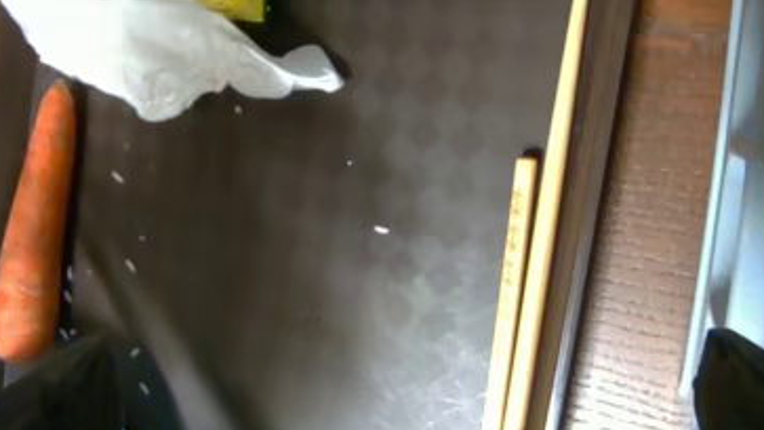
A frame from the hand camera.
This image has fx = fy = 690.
A grasp on the carrot requires a jaw opening of about 2.4 cm.
At its longest, the carrot measures roughly 13.2 cm.
